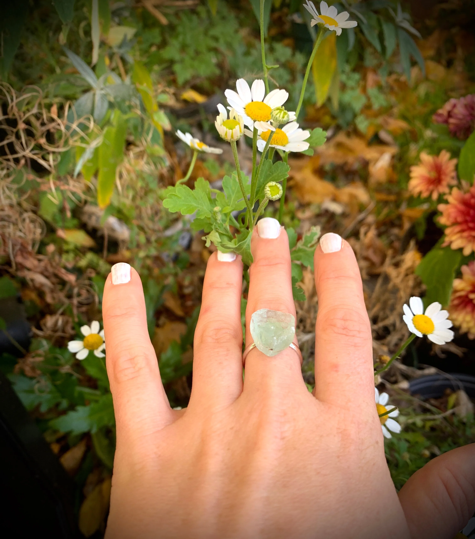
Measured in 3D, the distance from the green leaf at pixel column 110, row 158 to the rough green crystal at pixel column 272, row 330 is 20.8 centimeters.
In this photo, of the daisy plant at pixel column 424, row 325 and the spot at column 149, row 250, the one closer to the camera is the daisy plant at pixel column 424, row 325.
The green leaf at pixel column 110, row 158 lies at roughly 32.3 centimeters from the camera.
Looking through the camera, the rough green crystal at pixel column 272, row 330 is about 17.4 centimeters away.
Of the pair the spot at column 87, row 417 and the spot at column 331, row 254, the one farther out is the spot at column 87, row 417.
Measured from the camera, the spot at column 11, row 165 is 31.6 centimeters away.
